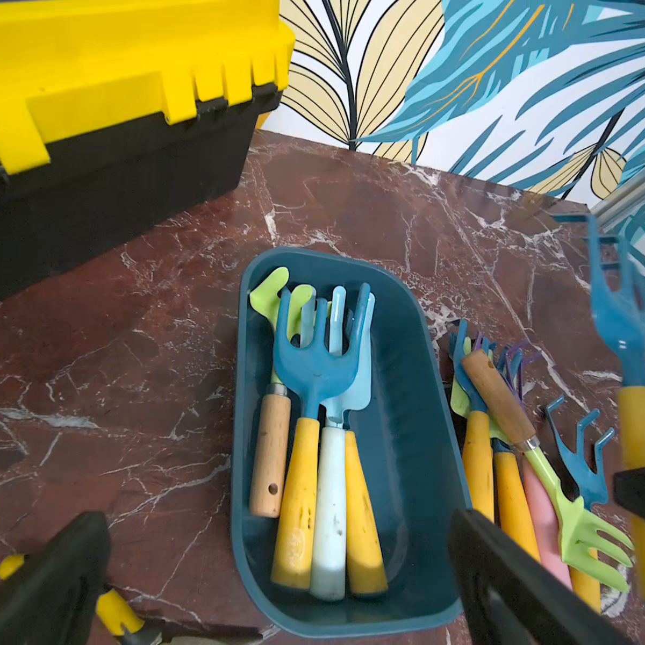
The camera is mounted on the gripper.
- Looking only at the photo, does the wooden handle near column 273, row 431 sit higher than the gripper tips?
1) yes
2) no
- 1)
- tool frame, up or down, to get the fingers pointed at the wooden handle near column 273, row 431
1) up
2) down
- 2)
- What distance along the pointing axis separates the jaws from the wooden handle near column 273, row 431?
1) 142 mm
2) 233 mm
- 1)
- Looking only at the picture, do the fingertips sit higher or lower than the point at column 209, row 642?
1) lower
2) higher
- 2)
